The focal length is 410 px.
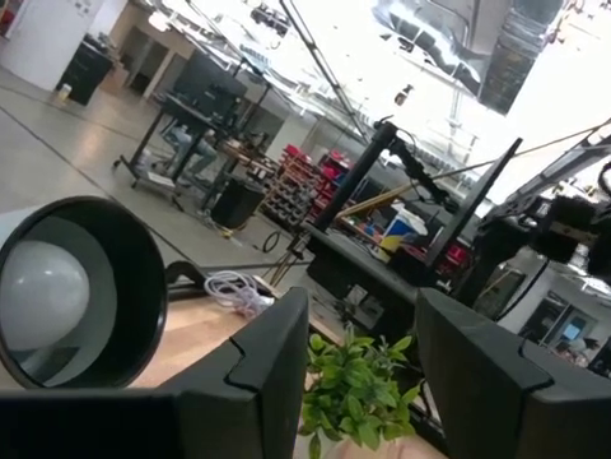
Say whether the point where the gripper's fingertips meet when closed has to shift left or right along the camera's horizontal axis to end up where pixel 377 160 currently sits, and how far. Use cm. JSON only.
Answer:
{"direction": "right", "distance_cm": 19.6}

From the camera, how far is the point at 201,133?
3.737 metres

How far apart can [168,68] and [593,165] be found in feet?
14.379

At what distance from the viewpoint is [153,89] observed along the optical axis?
4.845 m

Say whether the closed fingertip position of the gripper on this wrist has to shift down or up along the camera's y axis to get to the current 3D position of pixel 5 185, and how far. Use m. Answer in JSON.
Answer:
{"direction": "up", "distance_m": 0.272}

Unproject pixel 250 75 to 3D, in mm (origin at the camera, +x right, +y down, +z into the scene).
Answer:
(-621, -1736, 4715)

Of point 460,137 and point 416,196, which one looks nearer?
point 416,196

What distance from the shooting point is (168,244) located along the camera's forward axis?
9.980 ft

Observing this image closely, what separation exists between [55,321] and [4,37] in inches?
195.52

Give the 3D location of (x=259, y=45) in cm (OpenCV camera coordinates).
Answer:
(-51.5, -206.1, 465.7)

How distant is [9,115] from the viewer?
345.6 centimetres

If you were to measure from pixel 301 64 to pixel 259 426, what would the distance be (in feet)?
16.239

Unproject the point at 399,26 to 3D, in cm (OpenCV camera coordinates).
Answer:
(81.9, -177.0, 355.5)

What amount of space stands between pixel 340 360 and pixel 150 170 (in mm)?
3717

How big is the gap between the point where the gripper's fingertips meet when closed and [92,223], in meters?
0.211

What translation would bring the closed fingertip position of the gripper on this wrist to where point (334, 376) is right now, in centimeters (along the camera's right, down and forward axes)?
(1.5, 13.6, 32.7)

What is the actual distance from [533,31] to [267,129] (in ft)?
9.403

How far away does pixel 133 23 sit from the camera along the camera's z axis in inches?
187.49

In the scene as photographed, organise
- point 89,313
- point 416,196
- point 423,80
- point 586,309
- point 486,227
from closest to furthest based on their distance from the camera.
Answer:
1. point 89,313
2. point 486,227
3. point 416,196
4. point 586,309
5. point 423,80

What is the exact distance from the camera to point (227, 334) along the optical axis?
2.099 feet

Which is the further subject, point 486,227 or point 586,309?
point 586,309

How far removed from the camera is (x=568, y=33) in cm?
263.6

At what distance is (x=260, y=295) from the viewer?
0.799 meters

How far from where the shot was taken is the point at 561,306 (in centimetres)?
369.4

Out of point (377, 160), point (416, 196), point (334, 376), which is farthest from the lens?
point (416, 196)

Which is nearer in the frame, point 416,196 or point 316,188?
point 416,196

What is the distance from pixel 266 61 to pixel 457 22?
2.172 metres
